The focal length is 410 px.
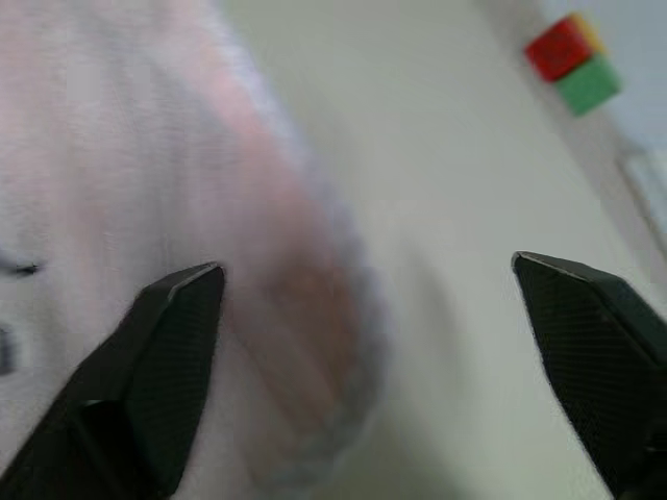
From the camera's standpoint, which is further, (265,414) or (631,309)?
(265,414)

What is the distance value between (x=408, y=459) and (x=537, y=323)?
57 millimetres

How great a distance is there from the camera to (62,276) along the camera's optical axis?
85mm

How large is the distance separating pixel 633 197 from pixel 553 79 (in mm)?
145

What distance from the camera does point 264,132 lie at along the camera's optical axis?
14.2 centimetres

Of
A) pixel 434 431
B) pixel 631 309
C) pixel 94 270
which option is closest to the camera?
pixel 631 309

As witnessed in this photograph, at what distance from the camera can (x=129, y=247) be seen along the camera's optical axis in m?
0.094

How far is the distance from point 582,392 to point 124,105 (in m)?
0.120

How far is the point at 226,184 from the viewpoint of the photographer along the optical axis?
12.3 cm

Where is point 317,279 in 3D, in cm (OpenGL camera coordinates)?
(-0.4, -0.9, -12.8)

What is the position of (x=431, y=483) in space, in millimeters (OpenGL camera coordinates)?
(30, -70, -121)

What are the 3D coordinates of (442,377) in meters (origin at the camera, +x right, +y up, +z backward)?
(0.039, -0.044, -0.143)

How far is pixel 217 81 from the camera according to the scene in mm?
134

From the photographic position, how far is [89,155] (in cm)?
9.5

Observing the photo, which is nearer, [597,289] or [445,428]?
[597,289]

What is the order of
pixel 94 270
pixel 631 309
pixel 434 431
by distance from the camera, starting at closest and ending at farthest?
pixel 631 309, pixel 94 270, pixel 434 431

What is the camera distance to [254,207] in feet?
0.415

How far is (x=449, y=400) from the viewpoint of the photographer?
5.49 inches

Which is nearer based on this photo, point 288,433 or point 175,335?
point 175,335

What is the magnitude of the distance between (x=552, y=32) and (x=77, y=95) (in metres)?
0.406

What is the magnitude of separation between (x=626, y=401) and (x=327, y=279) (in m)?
0.083

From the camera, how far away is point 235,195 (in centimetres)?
12.3

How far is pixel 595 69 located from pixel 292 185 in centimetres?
36.8
